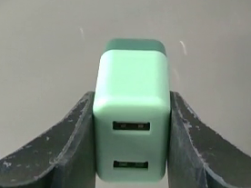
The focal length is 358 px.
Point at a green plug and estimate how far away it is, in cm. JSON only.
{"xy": [132, 108], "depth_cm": 11.8}
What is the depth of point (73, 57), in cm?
31.0
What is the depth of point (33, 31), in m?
0.330
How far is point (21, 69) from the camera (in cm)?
33.8
